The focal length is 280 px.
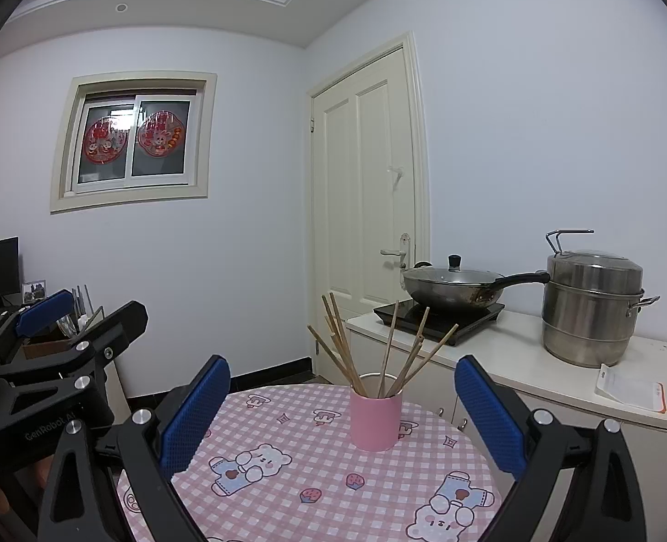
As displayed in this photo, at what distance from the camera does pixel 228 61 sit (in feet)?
4.782

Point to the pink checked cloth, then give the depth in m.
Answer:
(306, 496), 0.288 m

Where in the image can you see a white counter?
(502, 354)

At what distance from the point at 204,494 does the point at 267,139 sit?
6.187 ft

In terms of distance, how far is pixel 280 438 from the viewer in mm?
418

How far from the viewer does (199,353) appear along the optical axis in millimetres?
1589

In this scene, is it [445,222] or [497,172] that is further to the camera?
[445,222]

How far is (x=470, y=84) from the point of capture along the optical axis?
0.855 m

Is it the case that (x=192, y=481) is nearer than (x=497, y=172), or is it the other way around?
(x=192, y=481)

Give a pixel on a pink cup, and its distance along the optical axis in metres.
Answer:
[376, 418], 0.371 metres

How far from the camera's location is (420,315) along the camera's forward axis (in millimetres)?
750

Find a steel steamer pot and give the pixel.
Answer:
[590,304]

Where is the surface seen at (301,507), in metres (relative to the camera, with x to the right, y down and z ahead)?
(-0.044, 0.304, 0.268)

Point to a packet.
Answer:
(631, 391)

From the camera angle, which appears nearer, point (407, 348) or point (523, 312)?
point (407, 348)

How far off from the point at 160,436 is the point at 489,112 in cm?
118.6

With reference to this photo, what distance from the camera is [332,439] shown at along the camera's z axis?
41.6 cm

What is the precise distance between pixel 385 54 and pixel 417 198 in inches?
33.53

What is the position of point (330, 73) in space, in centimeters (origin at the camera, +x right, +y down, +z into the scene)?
(-2.6, -130.5, 154.9)

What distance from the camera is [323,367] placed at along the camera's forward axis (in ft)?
6.364

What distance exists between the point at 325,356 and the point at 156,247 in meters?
1.305

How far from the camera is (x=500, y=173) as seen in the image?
847 mm

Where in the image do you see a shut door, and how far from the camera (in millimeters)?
(369, 199), 1418 millimeters
